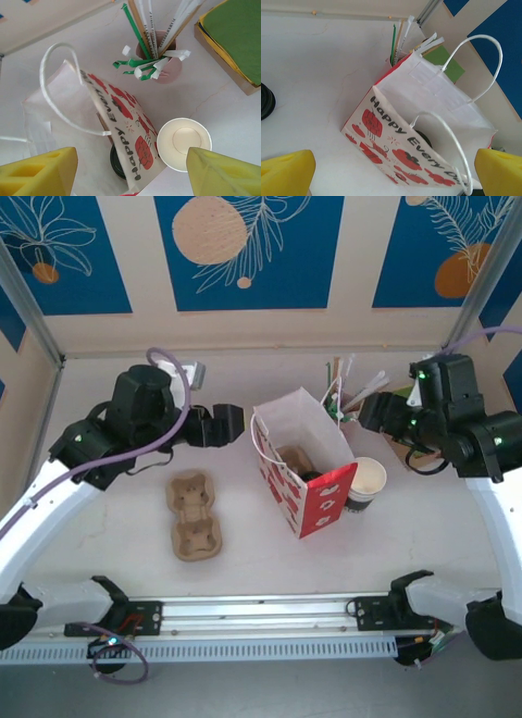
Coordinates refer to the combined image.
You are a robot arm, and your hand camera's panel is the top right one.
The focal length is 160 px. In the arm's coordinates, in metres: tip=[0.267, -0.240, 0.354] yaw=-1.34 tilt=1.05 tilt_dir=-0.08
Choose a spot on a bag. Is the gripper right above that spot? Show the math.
Bag: at (393, 139)
Spot straight below the gripper: (325, 181)
Gap right in the image ≈ 0.067 m
Gap up in the image ≈ 0.051 m
Image right, in the arm's axes = (cos(yaw), sin(yaw)) = (cos(-1.34), sin(-1.34)) = (0.229, -0.973)
Image up, in the arm's axes = (-sin(yaw), cos(yaw)) = (0.973, 0.229)
Move = gap right × image right + gap up × image up = 0.067 × (0.229, -0.973) + 0.051 × (0.973, 0.229) = (0.065, -0.054) m
Goal = tip + move = (0.267, -0.240) + (0.065, -0.054) = (0.332, -0.294) m
Distance to move = √(0.065² + (-0.054)²) = 0.085 m
Lined up (within 0.02 m)? 0.085 ≥ 0.02, so no
